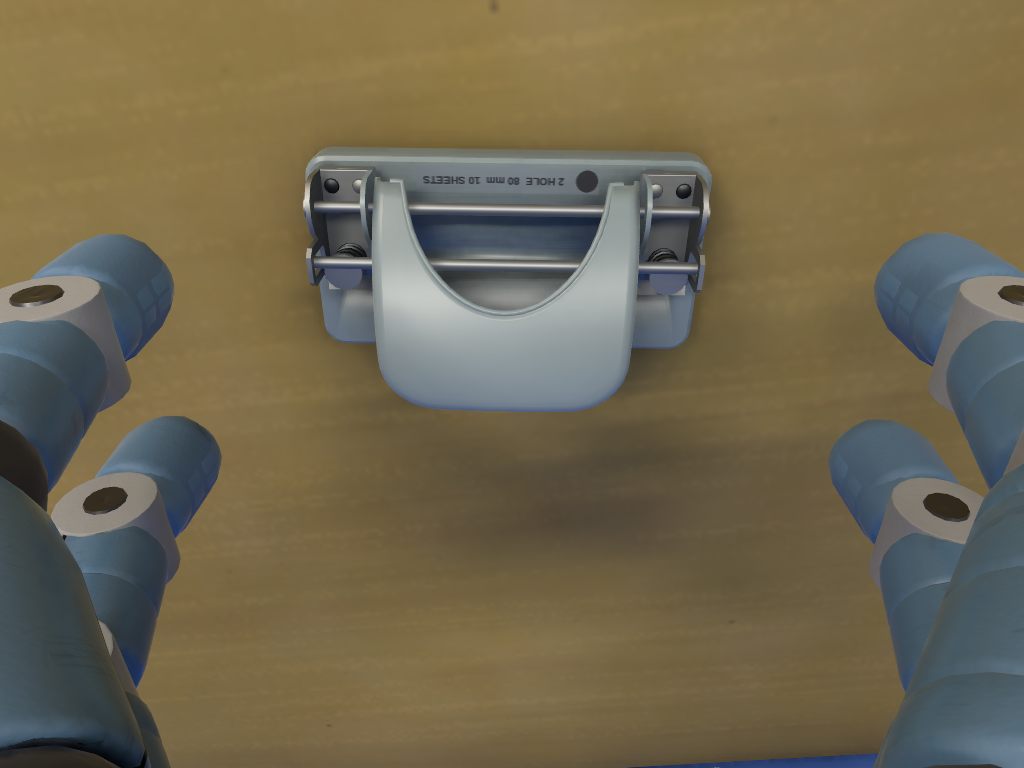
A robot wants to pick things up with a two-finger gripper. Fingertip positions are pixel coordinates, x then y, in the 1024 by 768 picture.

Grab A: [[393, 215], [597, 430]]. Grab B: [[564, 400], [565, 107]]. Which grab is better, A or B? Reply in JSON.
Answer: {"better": "B", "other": "slips"}

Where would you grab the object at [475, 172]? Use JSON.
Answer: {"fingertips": [[348, 312], [655, 349]]}

